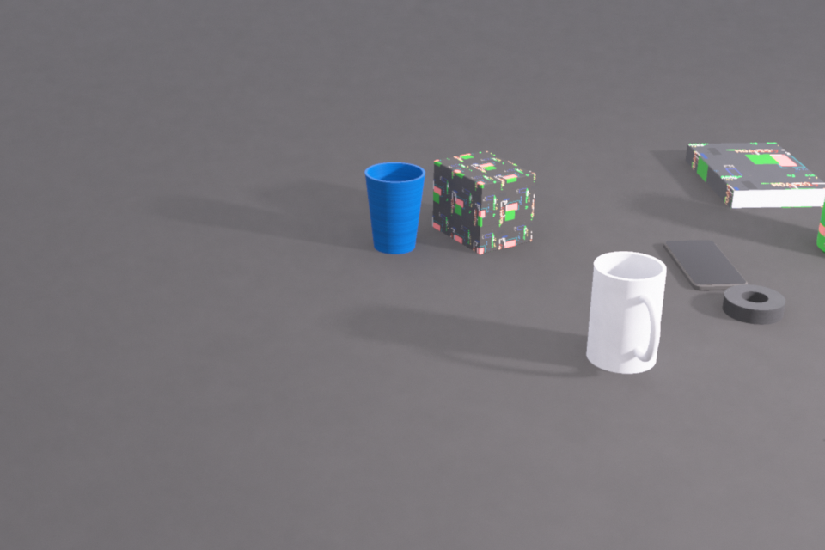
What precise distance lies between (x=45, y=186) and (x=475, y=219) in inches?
26.84

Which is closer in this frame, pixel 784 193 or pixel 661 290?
pixel 661 290

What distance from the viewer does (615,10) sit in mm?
3010

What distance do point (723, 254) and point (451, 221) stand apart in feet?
1.198

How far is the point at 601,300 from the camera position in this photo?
1244mm

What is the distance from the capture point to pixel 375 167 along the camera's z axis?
1.554m

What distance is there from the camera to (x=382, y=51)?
257.7 centimetres

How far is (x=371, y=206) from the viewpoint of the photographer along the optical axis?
153.2 cm

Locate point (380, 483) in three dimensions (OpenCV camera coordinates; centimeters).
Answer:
(-3.0, 19.2, 106.8)

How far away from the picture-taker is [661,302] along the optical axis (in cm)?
125.0

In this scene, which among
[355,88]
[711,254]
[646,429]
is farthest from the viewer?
[355,88]

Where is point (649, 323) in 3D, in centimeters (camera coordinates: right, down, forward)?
(25.3, 5.2, 124.4)

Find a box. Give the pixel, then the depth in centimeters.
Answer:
[483,201], 152.3 centimeters

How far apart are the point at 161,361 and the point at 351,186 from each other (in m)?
0.592

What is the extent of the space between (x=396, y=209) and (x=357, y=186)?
0.281 m

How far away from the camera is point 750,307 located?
1.374 meters

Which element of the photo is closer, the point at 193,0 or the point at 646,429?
the point at 646,429

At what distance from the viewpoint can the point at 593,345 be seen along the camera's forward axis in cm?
127.4
